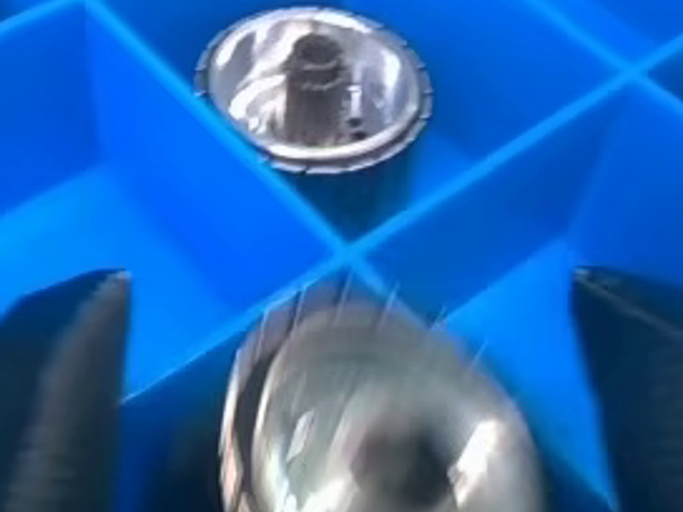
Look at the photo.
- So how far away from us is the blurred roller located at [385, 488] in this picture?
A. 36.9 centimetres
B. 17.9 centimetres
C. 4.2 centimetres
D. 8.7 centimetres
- D.
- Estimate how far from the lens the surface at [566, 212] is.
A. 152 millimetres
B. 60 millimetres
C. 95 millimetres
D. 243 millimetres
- A.
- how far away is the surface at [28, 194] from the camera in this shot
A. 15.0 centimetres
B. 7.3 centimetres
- A.
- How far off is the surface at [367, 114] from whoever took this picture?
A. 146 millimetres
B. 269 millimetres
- A.
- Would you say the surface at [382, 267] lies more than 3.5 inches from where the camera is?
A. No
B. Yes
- B.
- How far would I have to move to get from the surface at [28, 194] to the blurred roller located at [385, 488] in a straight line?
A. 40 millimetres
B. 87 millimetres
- B.
